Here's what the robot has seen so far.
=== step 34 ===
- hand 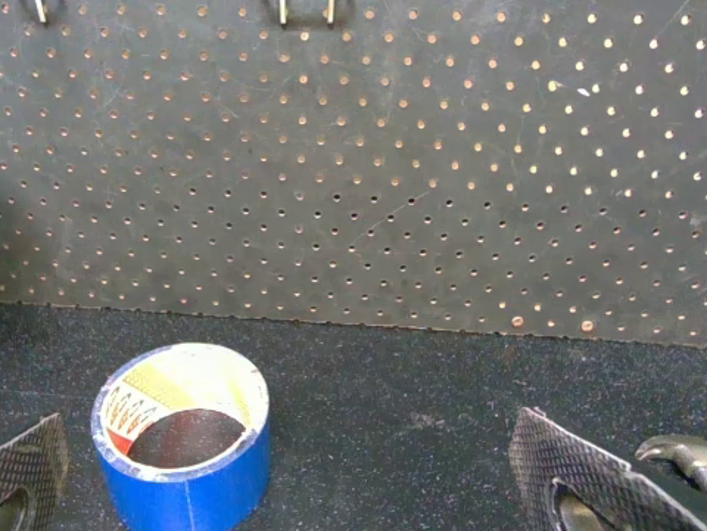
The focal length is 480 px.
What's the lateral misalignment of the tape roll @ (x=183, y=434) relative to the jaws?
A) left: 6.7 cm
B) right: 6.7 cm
A

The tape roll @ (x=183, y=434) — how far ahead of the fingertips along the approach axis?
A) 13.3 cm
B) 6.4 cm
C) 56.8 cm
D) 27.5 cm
A

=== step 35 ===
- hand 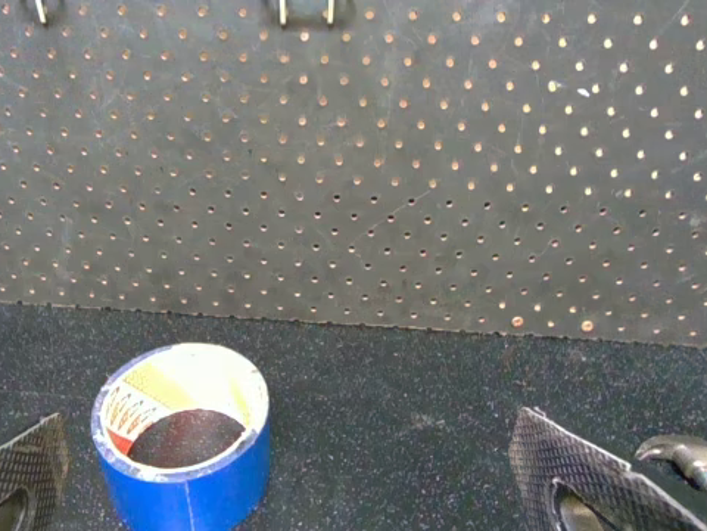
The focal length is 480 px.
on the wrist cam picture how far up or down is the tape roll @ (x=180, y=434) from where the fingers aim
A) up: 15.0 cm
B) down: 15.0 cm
B

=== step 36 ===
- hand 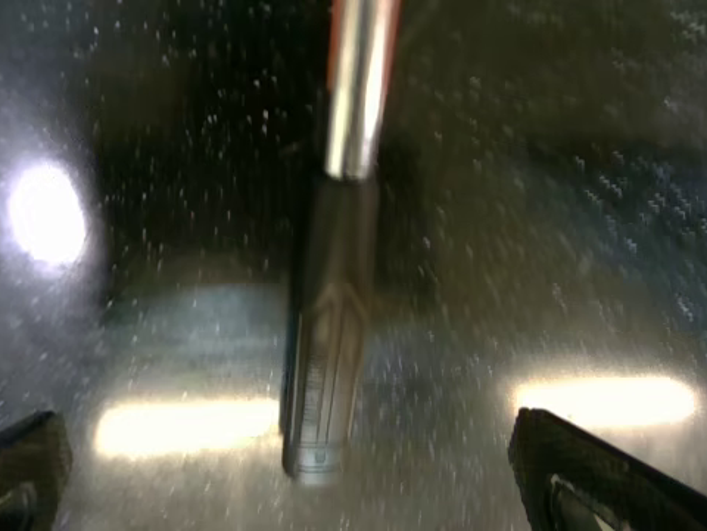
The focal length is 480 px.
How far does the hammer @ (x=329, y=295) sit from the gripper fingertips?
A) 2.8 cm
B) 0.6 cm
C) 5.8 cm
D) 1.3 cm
A

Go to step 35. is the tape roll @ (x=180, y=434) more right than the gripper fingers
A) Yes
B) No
B

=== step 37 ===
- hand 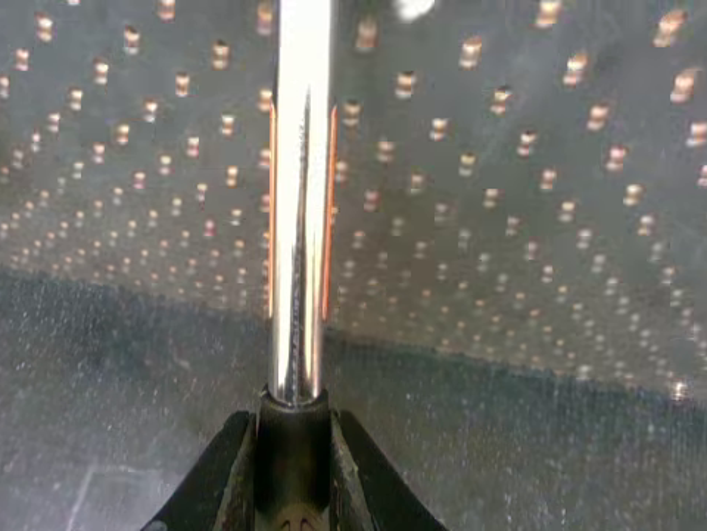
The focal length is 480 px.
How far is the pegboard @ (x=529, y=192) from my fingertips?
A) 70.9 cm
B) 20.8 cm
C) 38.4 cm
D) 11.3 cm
D

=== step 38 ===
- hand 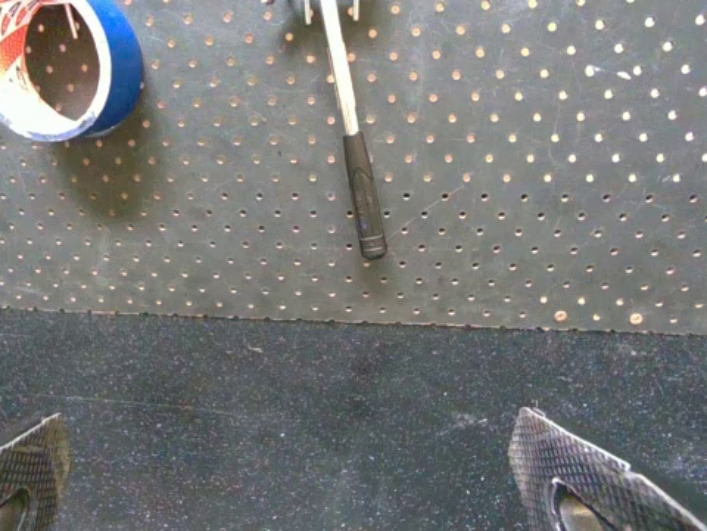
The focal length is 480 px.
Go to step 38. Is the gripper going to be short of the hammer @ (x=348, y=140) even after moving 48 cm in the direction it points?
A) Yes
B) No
B

